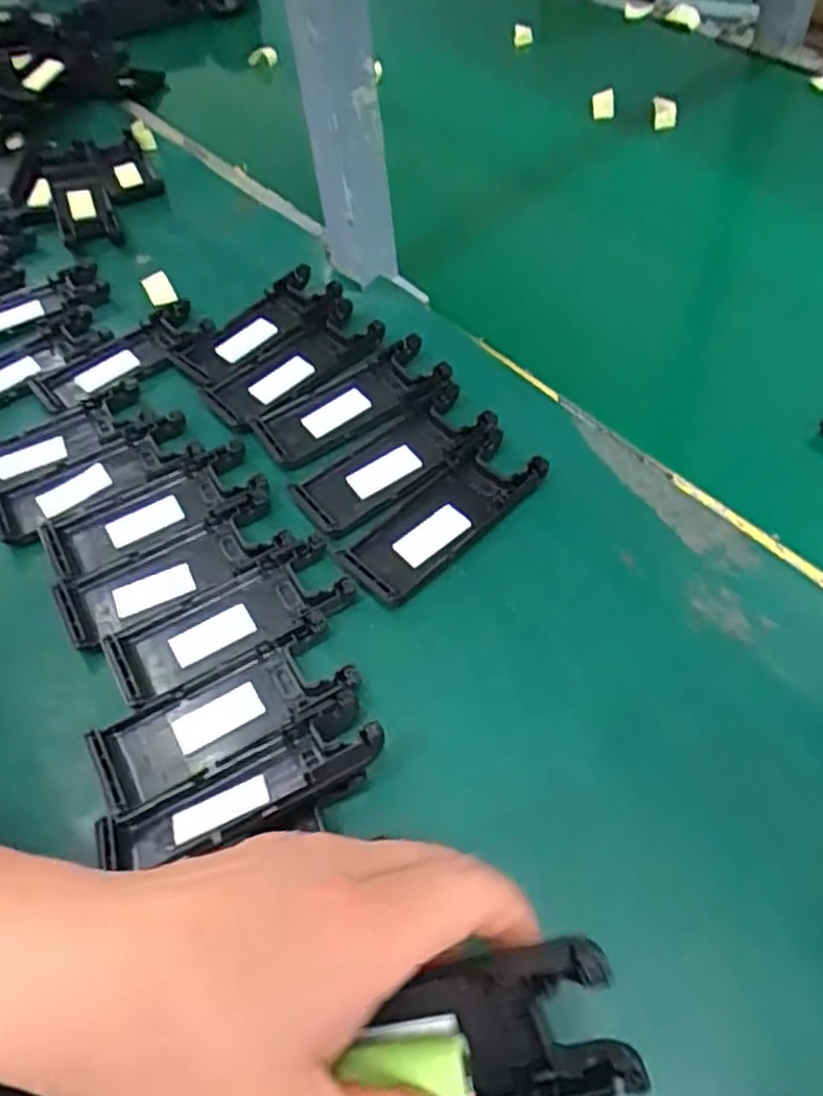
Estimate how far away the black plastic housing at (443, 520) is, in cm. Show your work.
Edges: (368, 593), (537, 455)
Physical span ≈ 10.1 cm
Apparent span = sqrt((537 - 368)^2 + (593 - 455)^2) = 218 px
Focal length ≈ 780 px
Distance = focal length * physical span / apparent span = 780 * 10.1 / 218 = 36.1 cm
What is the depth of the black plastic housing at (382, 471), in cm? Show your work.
Edges: (305, 513), (493, 413)
Physical span ≈ 10.5 cm
Apparent span = sqrt((493 - 305)^2 + (513 - 413)^2) = 213 px
Distance = focal length * physical span / apparent span = 780 * 10.5 / 213 = 38.5 cm
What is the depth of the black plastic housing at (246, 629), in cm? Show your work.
Edges: (120, 686), (346, 578)
Physical span ≈ 10.9 cm
Apparent span = sqrt((346 - 120)^2 + (686 - 578)^2) = 250 px
Distance = focal length * physical span / apparent span = 780 * 10.9 / 250 = 34.0 cm
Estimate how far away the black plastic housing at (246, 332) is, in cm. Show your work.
Edges: (185, 375), (336, 281)
Physical span ≈ 10.3 cm
Apparent span = sqrt((336 - 185)^2 + (375 - 281)^2) = 178 px
Distance = focal length * physical span / apparent span = 780 * 10.3 / 178 = 45.1 cm
